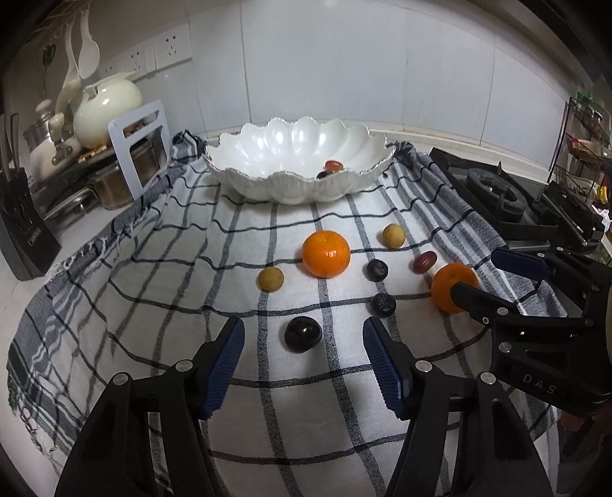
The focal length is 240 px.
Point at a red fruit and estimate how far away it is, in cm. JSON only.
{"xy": [334, 164], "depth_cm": 35.6}
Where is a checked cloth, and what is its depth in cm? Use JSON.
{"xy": [191, 249], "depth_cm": 25.7}
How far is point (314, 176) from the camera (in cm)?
35.2
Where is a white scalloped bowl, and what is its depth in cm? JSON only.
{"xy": [298, 187], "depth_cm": 24.6}
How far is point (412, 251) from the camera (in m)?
0.24
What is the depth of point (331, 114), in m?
0.43
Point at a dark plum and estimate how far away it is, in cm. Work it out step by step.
Pixel: (301, 337)
Opposite edges: (284, 342), (319, 324)
Apparent span = √((319 − 284)² + (342 − 324)²) = 39 px
Physical span ≈ 2.9 cm
Depth = focal length × physical span ÷ apparent span = 240 × 2.9 ÷ 39 = 17.8 cm
